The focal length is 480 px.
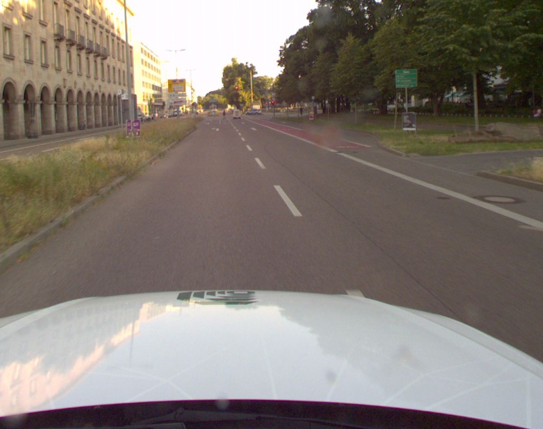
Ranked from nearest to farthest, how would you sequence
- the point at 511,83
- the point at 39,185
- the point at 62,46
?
the point at 39,185 → the point at 511,83 → the point at 62,46

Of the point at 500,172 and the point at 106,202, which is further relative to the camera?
the point at 500,172

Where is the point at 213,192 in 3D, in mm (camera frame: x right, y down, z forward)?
(-1175, -414, 9258)

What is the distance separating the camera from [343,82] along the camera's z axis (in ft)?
127

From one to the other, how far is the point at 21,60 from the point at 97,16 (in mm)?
26173

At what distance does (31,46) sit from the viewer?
119 feet

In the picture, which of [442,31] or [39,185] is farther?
[442,31]

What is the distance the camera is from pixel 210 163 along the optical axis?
14408 mm

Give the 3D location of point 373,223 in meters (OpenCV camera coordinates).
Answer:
(1.33, 0.08, 6.90)

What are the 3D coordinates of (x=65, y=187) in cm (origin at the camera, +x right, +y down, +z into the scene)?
(-326, -38, 725)

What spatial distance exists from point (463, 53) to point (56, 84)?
122 feet

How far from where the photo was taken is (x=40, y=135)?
39.2 metres

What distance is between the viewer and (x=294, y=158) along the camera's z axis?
15816 mm

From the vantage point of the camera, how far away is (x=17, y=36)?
110 feet

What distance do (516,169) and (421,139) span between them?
1042 cm

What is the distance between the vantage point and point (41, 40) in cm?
3843

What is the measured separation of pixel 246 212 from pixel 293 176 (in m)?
4.30

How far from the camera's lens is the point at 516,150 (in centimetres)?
1687

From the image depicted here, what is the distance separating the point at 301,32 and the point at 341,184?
70407mm

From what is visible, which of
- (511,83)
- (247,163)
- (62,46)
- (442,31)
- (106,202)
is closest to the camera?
(106,202)

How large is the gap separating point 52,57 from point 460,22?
36415 mm

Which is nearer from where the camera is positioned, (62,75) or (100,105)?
(62,75)

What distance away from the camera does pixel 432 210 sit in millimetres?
7873
